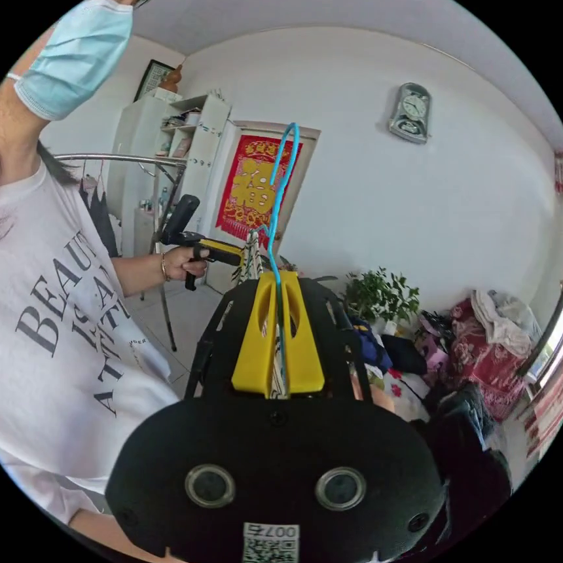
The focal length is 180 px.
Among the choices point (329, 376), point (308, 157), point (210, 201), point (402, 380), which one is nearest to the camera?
point (329, 376)

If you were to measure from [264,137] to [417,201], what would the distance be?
4.852 ft

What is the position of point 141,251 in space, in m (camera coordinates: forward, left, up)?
(1.898, 1.788, 0.375)

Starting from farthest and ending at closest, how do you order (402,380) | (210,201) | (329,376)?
(210,201), (402,380), (329,376)

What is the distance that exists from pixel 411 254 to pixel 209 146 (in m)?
2.06

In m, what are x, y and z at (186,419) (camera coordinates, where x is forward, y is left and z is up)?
(0.042, 0.028, -0.042)

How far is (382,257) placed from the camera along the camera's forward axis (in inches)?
50.27

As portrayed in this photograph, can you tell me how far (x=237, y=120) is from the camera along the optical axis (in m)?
1.38

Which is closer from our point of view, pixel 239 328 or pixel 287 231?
pixel 239 328

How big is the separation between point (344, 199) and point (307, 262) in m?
0.59

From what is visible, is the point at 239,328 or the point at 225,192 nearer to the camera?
the point at 239,328

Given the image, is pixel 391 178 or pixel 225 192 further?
pixel 225 192

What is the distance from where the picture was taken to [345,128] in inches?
42.99

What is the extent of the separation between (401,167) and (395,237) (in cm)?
53.6

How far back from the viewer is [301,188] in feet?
4.53

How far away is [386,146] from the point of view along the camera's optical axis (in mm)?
1024

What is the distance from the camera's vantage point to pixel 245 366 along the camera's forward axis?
6.4 cm

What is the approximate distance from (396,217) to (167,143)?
2556 millimetres

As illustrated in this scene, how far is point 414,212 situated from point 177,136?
7.745 feet

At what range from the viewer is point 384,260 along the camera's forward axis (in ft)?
4.19

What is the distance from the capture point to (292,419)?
0.147 feet

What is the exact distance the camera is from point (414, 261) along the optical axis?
1185mm

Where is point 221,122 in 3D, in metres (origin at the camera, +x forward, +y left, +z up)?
(1.358, 0.581, 1.603)
